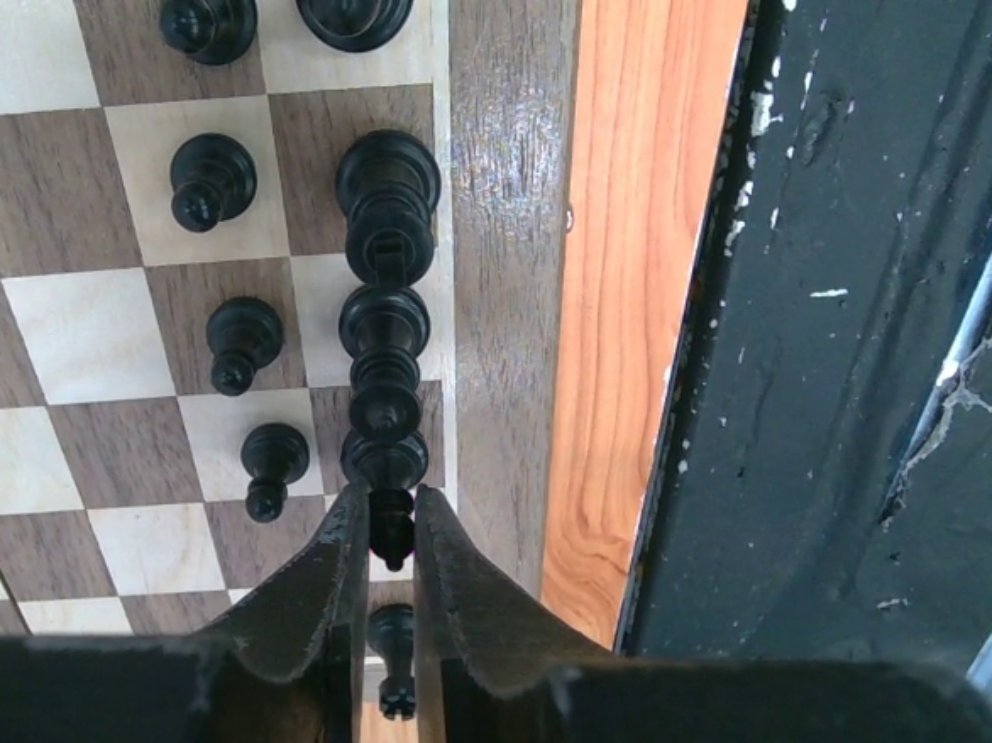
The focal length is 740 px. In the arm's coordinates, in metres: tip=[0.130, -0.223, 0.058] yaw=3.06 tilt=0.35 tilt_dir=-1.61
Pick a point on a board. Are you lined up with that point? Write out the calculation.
Board: pixel (9, 339)
Where the gripper would land: (396, 431)
Gap right in the picture: about -0.083 m
Gap up in the picture: about 0.024 m
Picture right, in the arm's axes = (cos(yaw), sin(yaw)) = (cos(3.06), sin(3.06)) = (-0.997, 0.082)
Picture up, in the arm's axes = (-sin(yaw), cos(yaw)) = (-0.082, -0.997)
Move = gap right * picture right + gap up * picture up = -0.083 * (-0.997, 0.082) + 0.024 * (-0.082, -0.997) = (0.081, -0.031) m
Target = tip + move = (0.130, -0.223) + (0.081, -0.031) = (0.211, -0.254) m
Distance to move = sqrt(0.081^2 + (-0.031)^2) = 0.087 m
Lined up (within 0.02 m)? 0.087 >= 0.02, so no
